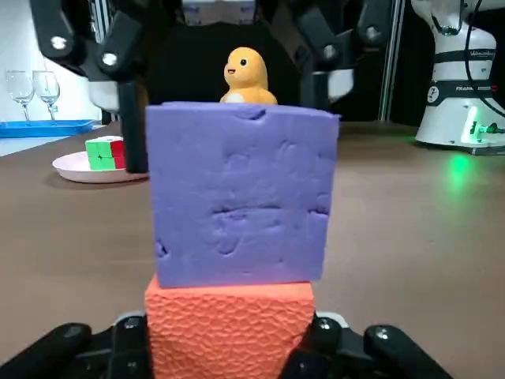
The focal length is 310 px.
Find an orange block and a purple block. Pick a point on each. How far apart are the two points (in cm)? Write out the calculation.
Orange block: pixel (229, 311), depth ≈ 9.8 cm
Purple block: pixel (240, 193), depth ≈ 9.1 cm
Gap in the image plane ≈ 3.8 cm
Depth gap = 9.8 - 9.1 = 0.7 cm
Straight-line distance = √(gap in the image plane² + depth gap²) = √(3.8² + 0.7²) = 3.9 cm
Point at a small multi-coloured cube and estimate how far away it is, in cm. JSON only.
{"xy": [102, 151], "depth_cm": 46.4}
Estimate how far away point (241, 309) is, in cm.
9.8
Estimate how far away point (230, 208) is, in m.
0.092
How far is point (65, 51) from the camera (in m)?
0.128
